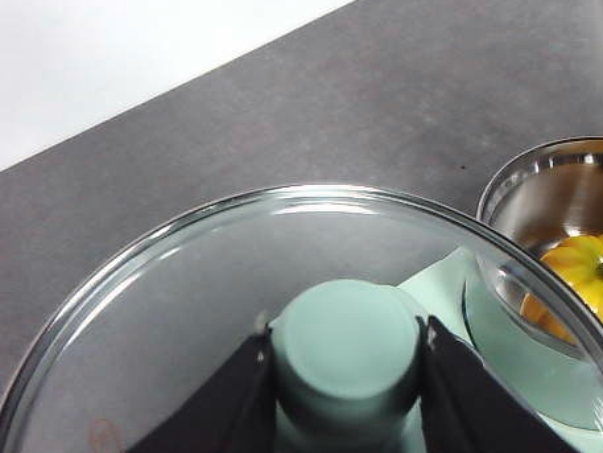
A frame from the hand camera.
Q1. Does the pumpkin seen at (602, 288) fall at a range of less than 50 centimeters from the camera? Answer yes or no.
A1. yes

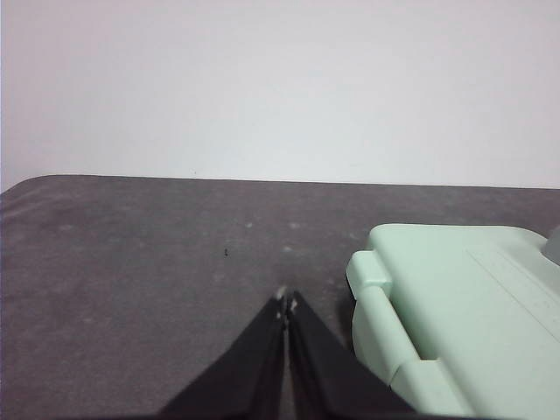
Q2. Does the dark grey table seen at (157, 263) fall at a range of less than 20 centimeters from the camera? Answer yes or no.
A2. no

